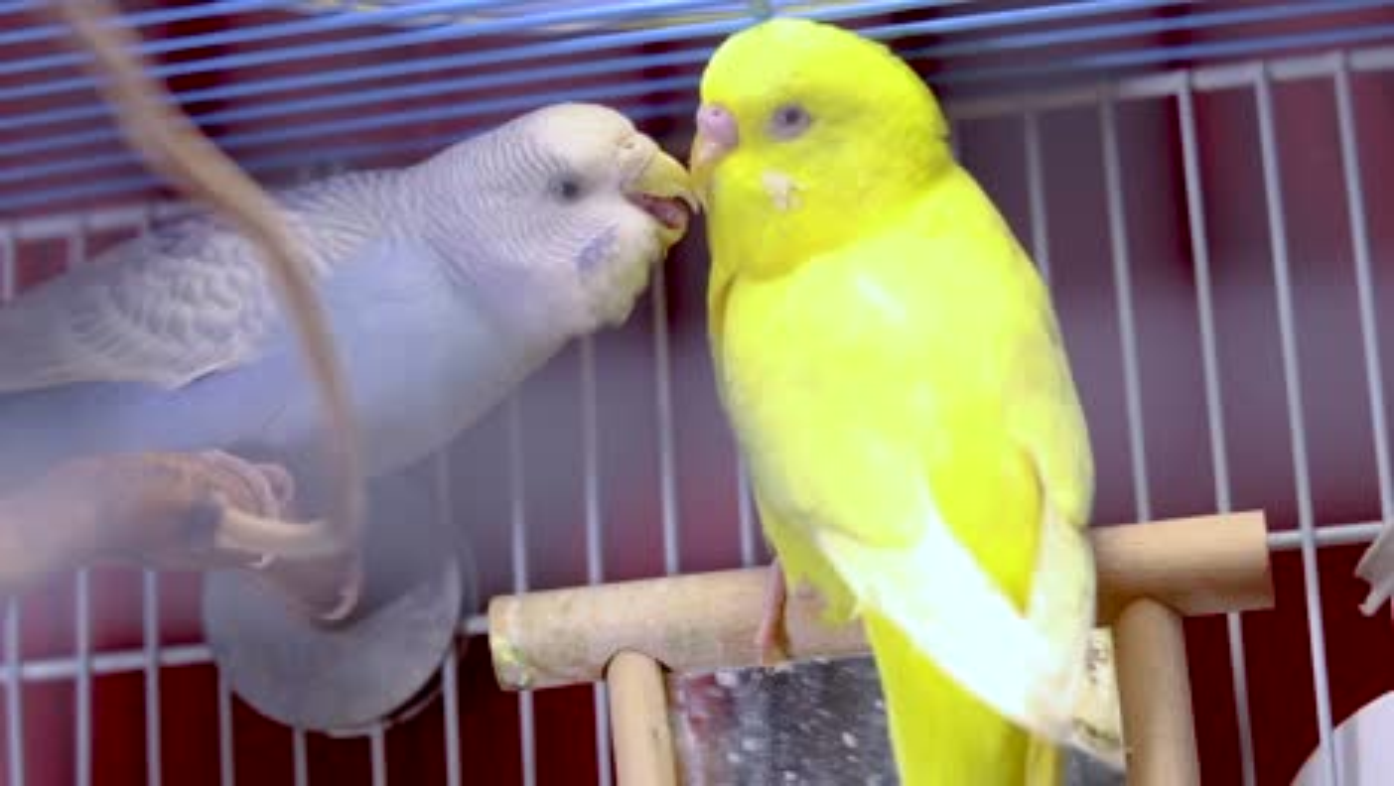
longest side of the wooden perch at [734, 602]: 3.9 inches.
lens-to-wooden perch at [734, 602] distance: 15.8 inches.
